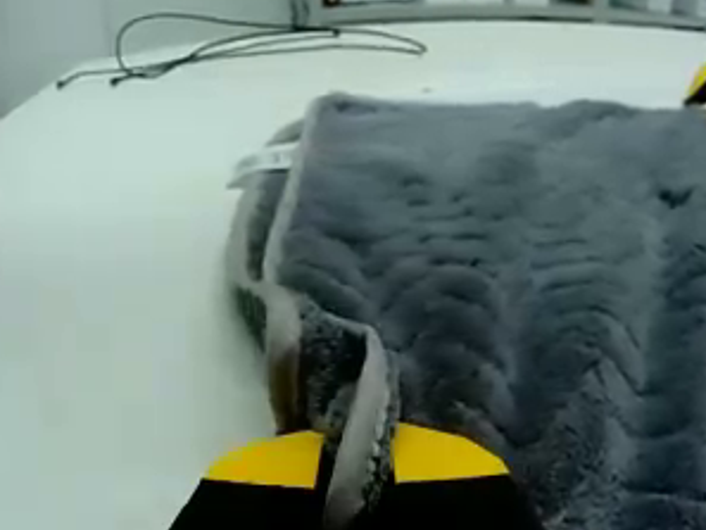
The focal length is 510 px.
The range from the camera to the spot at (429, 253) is 6.3 in.
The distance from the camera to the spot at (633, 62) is 24.0 in.
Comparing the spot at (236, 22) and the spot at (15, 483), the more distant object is the spot at (236, 22).
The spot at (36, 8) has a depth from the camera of 73.5 in.
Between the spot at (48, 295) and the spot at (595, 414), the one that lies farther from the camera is the spot at (48, 295).
